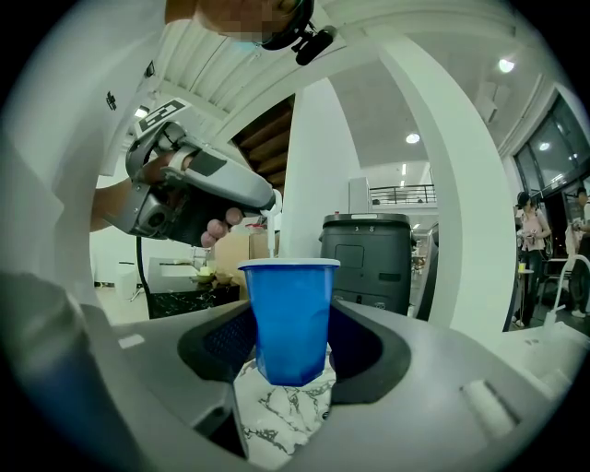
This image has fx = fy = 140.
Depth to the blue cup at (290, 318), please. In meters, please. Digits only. 0.075
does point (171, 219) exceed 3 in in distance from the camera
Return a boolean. True
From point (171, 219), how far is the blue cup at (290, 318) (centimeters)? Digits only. 15.8
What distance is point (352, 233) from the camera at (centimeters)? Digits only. 75.5
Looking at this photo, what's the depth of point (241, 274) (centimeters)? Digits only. 83.9
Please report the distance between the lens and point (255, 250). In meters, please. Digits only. 0.826
